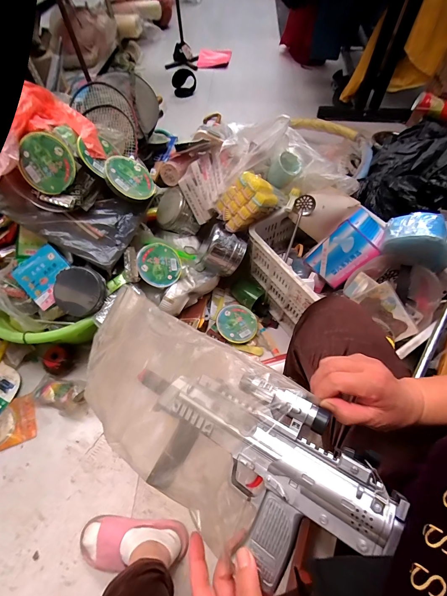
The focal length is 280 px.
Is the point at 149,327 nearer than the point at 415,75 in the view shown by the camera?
Yes

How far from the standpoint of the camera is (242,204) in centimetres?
78.9

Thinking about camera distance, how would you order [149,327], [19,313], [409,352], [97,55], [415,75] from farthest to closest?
[97,55], [415,75], [19,313], [409,352], [149,327]

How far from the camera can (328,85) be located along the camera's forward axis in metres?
1.753

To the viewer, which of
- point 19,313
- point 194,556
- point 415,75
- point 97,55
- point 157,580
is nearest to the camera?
point 194,556

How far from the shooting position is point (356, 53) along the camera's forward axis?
1.890 meters

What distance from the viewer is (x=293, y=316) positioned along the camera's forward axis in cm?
87.2

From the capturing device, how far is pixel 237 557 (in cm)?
26.3

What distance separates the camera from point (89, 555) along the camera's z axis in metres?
0.628

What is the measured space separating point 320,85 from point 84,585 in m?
2.537

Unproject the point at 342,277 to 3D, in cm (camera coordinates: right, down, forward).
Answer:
(35.9, -6.1, 83.2)

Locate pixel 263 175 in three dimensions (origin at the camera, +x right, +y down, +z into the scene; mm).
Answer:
(134, -409, 923)

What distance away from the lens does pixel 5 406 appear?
2.682 ft

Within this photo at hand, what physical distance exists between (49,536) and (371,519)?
0.811 m

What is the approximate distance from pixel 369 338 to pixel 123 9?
248.3 centimetres

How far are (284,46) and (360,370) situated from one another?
2.392 metres

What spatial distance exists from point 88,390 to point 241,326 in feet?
1.826

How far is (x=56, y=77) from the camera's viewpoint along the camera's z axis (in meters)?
0.940

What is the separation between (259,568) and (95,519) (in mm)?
605

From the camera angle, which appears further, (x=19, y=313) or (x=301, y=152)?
(x=301, y=152)

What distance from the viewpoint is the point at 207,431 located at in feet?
1.026

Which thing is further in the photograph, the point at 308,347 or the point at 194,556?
the point at 308,347

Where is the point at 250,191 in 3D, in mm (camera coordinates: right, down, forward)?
(74, -296, 770)
